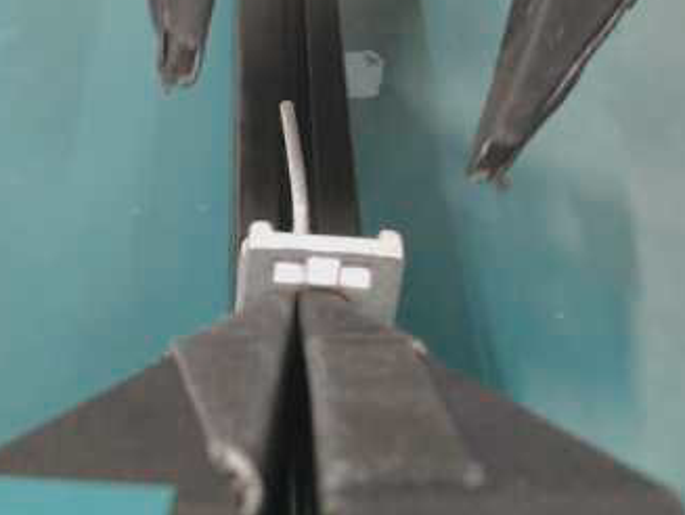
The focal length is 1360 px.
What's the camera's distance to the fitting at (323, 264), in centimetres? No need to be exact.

Around 16 cm.

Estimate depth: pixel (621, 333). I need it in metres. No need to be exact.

Around 0.25 m.

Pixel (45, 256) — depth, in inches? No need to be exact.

Around 10 in.

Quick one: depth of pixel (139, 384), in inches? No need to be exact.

Around 5 in.

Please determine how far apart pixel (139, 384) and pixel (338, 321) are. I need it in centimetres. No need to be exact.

Around 3 cm.

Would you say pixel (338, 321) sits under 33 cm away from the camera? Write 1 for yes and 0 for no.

1

